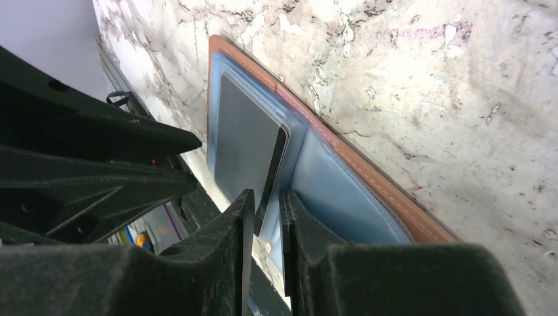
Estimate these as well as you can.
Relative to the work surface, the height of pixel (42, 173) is 10.0 centimeters.
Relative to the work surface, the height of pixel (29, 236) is 11.8 centimeters.
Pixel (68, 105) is 8.1 centimeters above the work surface.
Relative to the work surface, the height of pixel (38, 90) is 9.2 centimeters.
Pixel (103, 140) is 7.1 centimeters above the work surface.
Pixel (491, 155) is 0.0 centimeters above the work surface.
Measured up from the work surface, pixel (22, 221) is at 11.6 centimeters.
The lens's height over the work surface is 8.3 centimeters.
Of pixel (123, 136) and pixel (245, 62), pixel (123, 136) is higher.
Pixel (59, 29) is 5.3 centimeters above the work surface.
